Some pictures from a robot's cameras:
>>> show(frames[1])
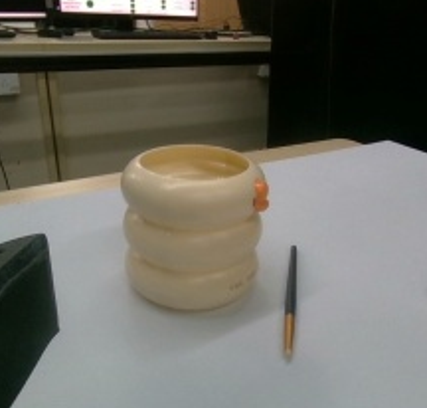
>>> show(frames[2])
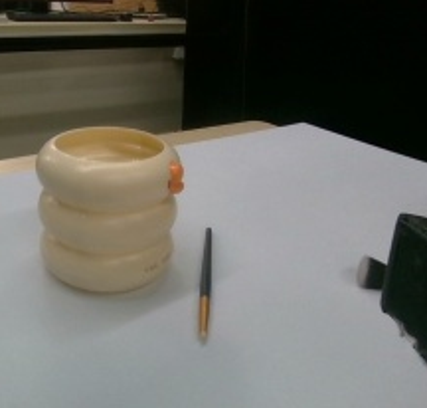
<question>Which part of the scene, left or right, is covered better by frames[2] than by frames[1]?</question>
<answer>Right</answer>
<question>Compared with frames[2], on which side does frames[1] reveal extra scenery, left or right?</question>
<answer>Left</answer>
